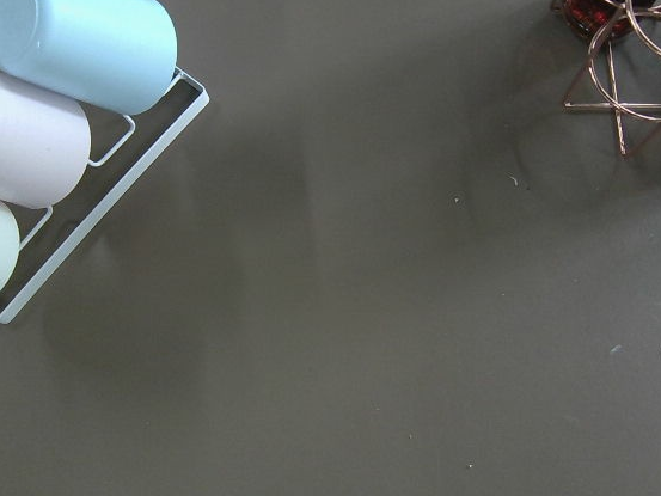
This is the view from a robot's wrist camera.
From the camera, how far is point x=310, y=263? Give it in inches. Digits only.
16
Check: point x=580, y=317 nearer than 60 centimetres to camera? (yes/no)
yes
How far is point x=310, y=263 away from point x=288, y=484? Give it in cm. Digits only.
15
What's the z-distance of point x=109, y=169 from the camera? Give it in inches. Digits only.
17
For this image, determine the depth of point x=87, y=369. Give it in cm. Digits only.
40
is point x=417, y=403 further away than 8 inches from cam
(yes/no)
yes
